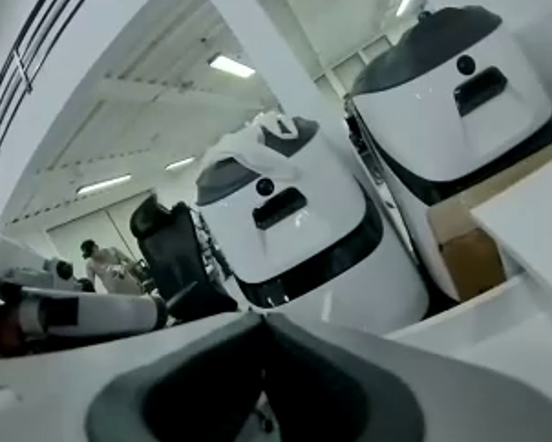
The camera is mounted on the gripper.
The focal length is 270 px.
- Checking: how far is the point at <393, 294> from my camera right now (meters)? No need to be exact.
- Somewhere near 0.89 m.
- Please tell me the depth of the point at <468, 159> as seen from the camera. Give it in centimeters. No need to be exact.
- That's 65 cm.
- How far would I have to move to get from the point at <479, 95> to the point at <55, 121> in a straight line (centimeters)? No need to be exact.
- 300 cm
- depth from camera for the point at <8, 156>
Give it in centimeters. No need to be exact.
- It's about 231 cm away.
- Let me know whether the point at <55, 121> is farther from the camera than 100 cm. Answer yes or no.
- Yes
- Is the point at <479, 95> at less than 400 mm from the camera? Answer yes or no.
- No
